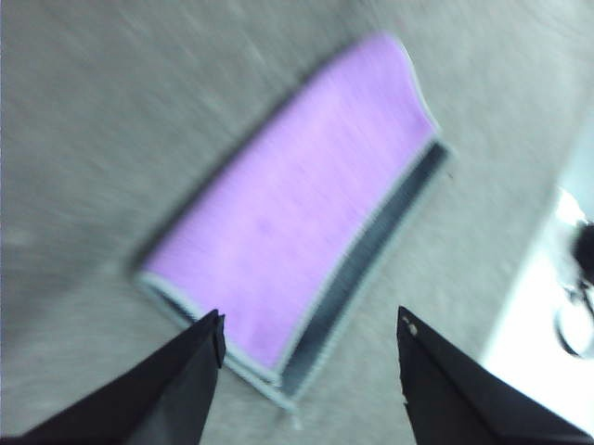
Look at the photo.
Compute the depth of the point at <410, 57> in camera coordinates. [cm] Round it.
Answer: The camera is 37 cm from the point at <410, 57>.
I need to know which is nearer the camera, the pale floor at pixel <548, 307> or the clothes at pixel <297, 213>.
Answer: That would be the clothes.
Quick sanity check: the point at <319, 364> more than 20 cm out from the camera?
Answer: yes
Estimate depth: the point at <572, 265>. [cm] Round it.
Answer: Its depth is about 47 cm.
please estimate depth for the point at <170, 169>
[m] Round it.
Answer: Close to 0.25 m.
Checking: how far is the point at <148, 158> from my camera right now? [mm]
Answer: Close to 239 mm.
